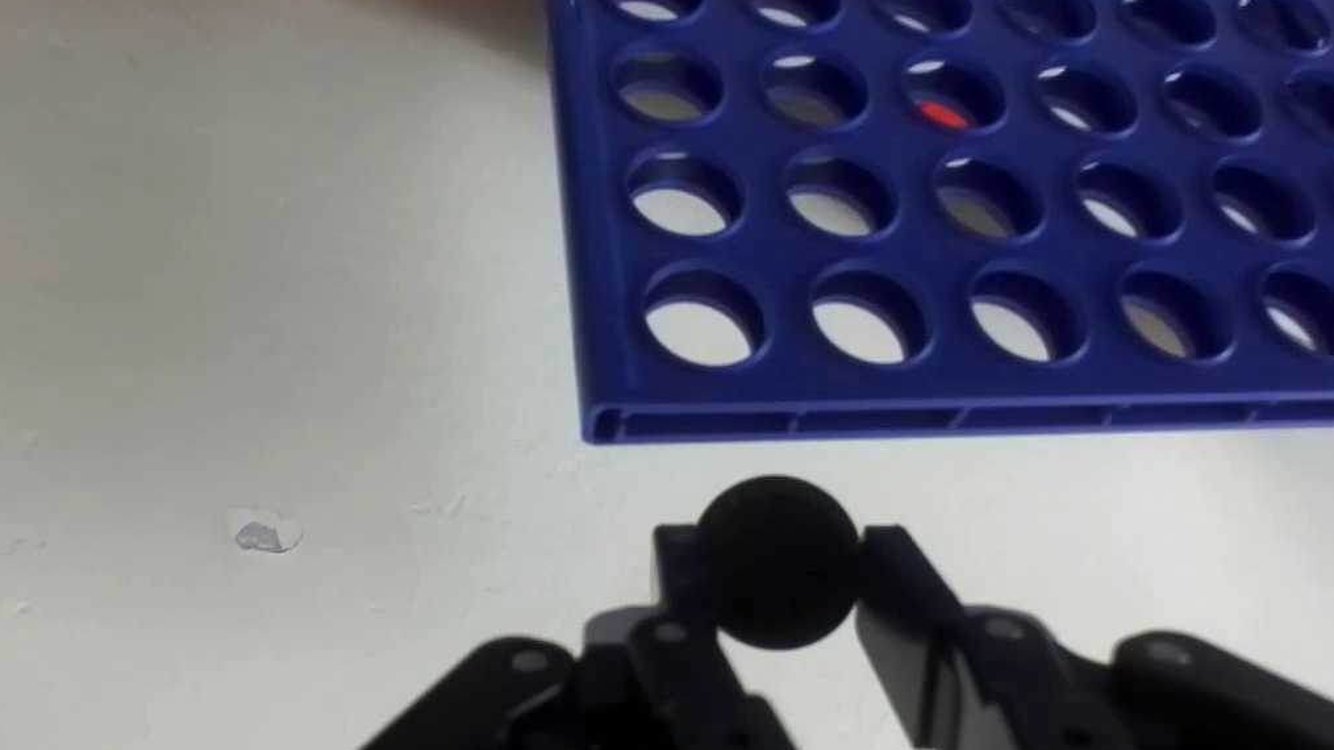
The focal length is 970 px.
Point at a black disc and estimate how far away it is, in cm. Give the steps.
Pixel: (779, 534)
Edges: (778, 476), (778, 649)
Size in pixels = 649 - 476 = 173 px
Real size ≈ 2.9 cm
Depth = focal length · real size / size in pixels = 970 · 2.9 / 173 = 16.3 cm
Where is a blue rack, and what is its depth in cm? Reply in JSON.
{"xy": [1124, 169], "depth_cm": 21.8}
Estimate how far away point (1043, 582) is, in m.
0.49
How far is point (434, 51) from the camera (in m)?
0.38
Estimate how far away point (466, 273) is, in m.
0.35
